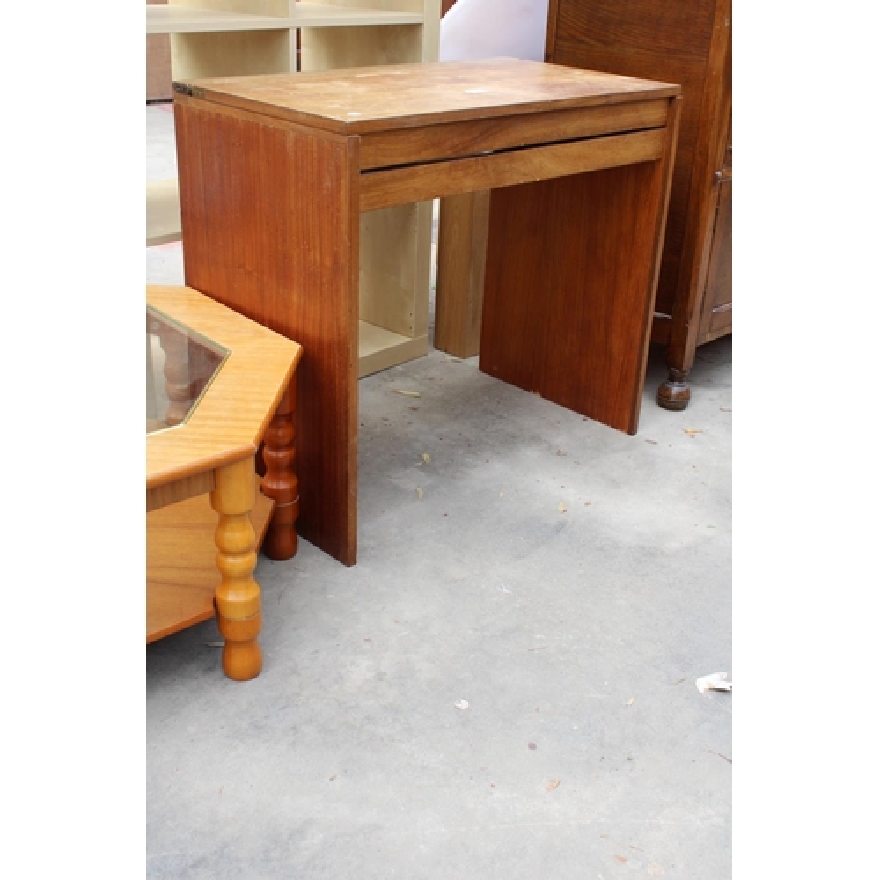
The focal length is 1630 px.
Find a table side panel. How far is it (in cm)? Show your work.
Position in the image: (286, 277)
Opposite edges: (240, 111), (352, 558)
Span in pixels = sqrt((352 - 240)^2 + (558 - 111)^2) = 461 px
Actual span: about 82.9 cm
Distance = focal length * actual span / span in pixels = 1630 * 82.9 / 461 = 293.1 cm
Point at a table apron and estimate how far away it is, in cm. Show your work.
Position in the image: (507, 134)
Opposite edges: (363, 152), (666, 110)
Span in pixels = sqrt((666 - 363)^2 + (152 - 110)^2) = 306 px
Actual span: about 55.6 cm
Distance = focal length * actual span / span in pixels = 1630 * 55.6 / 306 = 296.2 cm
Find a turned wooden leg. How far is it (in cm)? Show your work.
Position in the image: (238, 571)
Opposite edges: (234, 463), (242, 680)
Span in pixels = sqrt((242 - 234)^2 + (680 - 463)^2) = 217 px
Actual span: about 35.0 cm
Distance = focal length * actual span / span in pixels = 1630 * 35.0 / 217 = 262.9 cm
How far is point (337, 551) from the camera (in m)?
3.039
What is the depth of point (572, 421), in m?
3.704
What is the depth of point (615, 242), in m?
3.512
